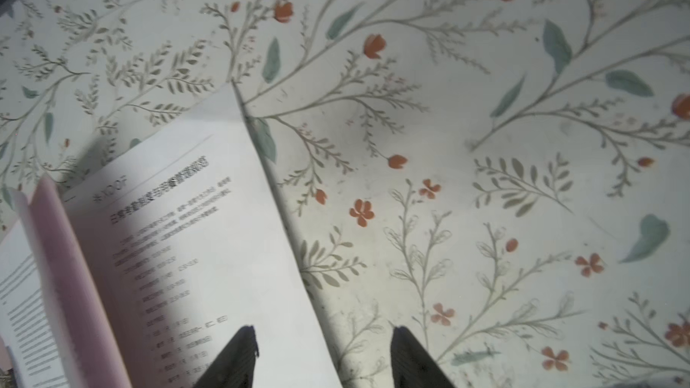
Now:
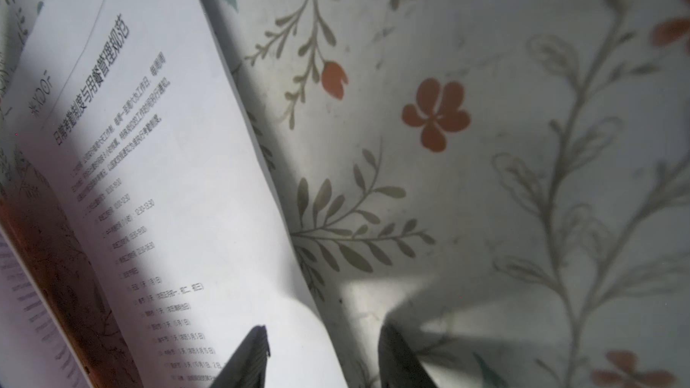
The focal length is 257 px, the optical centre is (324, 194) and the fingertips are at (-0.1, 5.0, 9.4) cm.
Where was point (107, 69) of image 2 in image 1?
[182, 180]
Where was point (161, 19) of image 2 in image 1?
[232, 162]
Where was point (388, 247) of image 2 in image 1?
[346, 271]
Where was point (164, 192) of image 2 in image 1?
[208, 254]
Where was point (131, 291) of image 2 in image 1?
[150, 337]
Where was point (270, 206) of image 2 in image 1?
[288, 256]
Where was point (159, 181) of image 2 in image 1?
[206, 246]
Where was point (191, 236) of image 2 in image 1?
[225, 281]
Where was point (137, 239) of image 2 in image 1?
[172, 290]
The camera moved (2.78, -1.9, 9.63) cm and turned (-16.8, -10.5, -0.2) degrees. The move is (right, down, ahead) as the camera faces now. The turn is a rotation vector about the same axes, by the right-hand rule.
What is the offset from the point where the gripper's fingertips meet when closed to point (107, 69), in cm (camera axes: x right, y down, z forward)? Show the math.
In image 1: (182, 180)
Lens distortion: small
Corrected for the turn = (182, 180) rotated by (16.8, 10.5, 0.2) degrees = (233, 105)
Shift in x = 233 - 107 = 126 px
Pixels from centre = 233 - 324 = -91 px
Depth = (focal length × move right - pixels from centre × move ahead) / shift = (257 × 2.78 - (-91) × 9.63) / 126 = (714.46 - (-876.33)) / 126 = 1590.79 / 126 = 12.6 cm
Right of the camera ≈ -10.7 cm
Down from the camera ≈ -5.8 cm
From the fingertips = (right, down, depth) - fingertips = (-10.7, -5.8, 12.6) - (-0.1, 5.0, 9.4) = (-10.6, -10.8, 3.2) cm
Between the fingers? no
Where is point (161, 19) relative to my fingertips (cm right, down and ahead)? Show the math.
In image 1: (232, 162)
Lens distortion: small
Corrected for the turn = (232, 162) rotated by (16.8, 10.5, 0.2) degrees = (278, 83)
Shift in x = 278 - 161 = 117 px
Pixels from centre = 278 - 324 = -46 px
Depth = (focal length × move right - pixels from centre × move ahead) / shift = (257 × 2.78 - (-46) × 9.63) / 117 = (714.46 - (-442.98)) / 117 = 1157.44 / 117 = 9.9 cm
Right of the camera ≈ -6.3 cm
Down from the camera ≈ -6.4 cm
From the fingertips = (right, down, depth) - fingertips = (-6.3, -6.4, 9.9) - (-0.1, 5.0, 9.4) = (-6.2, -11.4, 0.5) cm
Between the fingers? no
